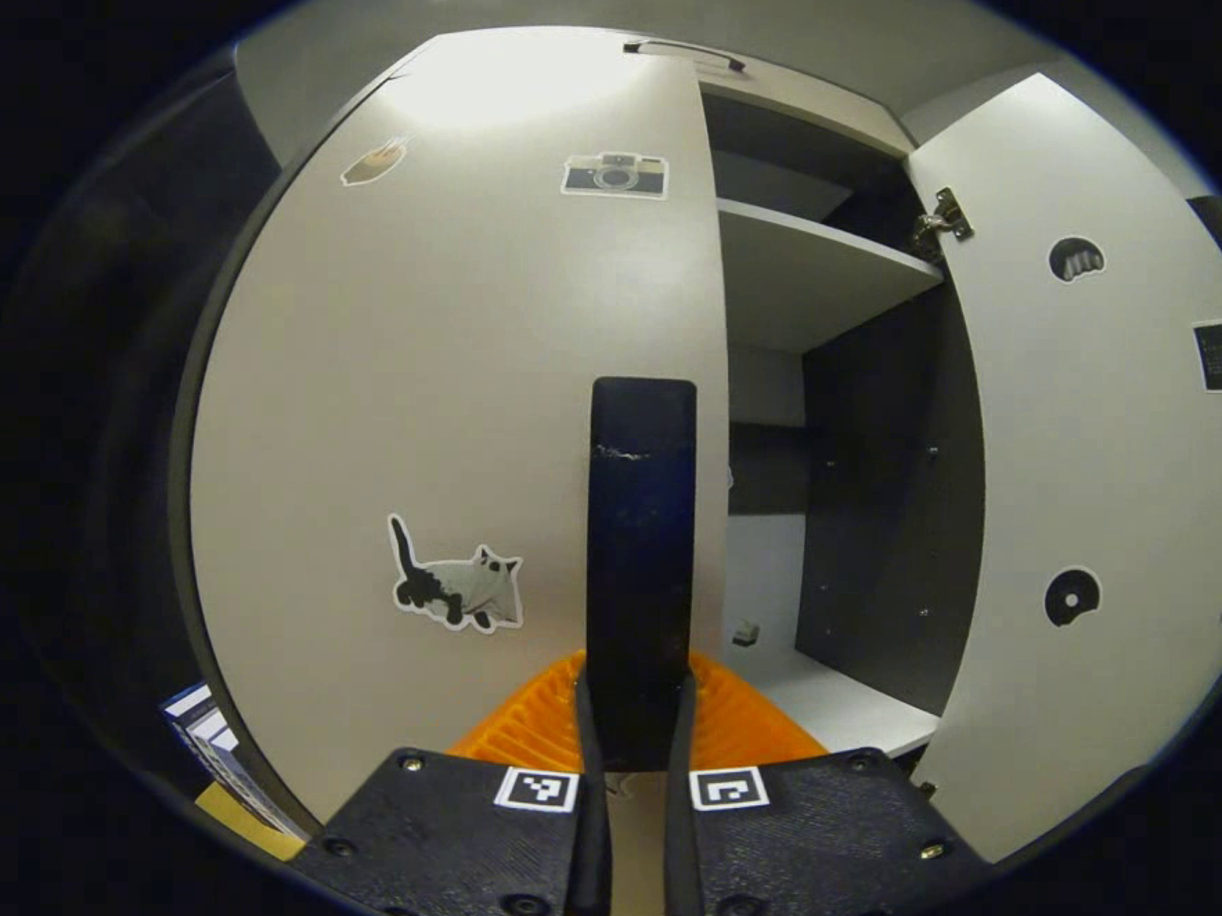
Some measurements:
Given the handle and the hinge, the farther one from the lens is the hinge.
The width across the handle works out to 3 cm.
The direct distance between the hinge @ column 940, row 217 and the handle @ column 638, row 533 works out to 38 cm.
